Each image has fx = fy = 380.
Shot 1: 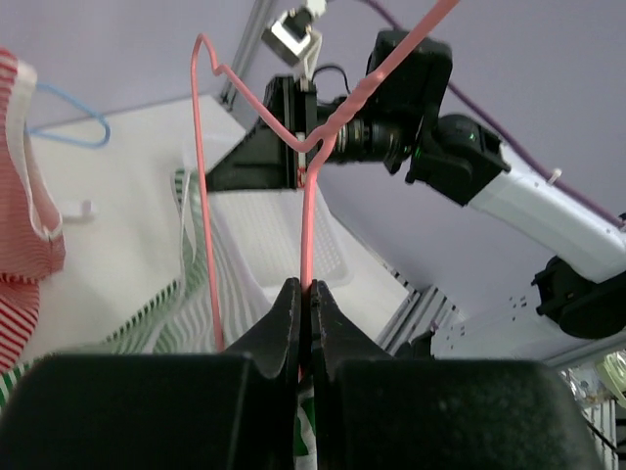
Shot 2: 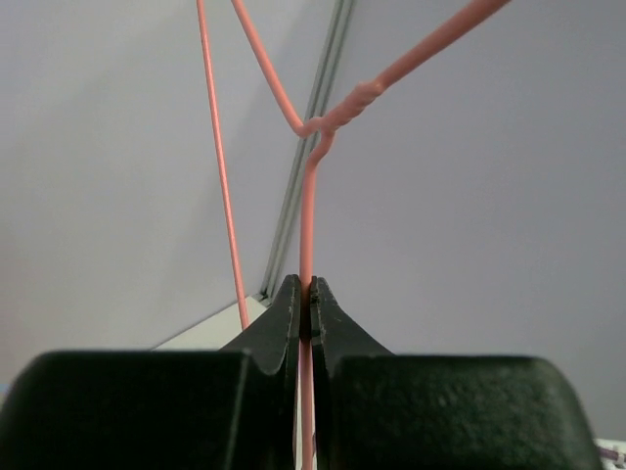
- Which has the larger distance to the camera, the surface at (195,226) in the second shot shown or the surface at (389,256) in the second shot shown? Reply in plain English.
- Looks like the surface at (389,256) in the second shot shown.
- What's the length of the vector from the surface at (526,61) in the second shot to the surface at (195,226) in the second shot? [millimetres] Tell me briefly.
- About 654 millimetres apart.
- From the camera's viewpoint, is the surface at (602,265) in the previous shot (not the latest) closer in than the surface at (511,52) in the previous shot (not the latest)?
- yep
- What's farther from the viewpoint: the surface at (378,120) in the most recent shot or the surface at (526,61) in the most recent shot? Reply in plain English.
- Looks like the surface at (378,120) in the most recent shot.
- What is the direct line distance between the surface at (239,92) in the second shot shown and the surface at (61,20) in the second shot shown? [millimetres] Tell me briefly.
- Somewhere around 293 millimetres.
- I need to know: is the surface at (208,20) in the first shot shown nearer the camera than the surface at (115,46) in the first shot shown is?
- nope
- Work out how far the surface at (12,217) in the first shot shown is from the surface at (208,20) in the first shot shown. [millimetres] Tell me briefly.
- Around 602 millimetres.
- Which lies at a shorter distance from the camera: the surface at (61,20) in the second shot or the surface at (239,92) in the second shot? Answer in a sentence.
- The surface at (61,20) in the second shot is in front.
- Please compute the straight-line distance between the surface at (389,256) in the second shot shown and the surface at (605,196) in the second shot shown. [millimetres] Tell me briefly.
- Around 412 millimetres.
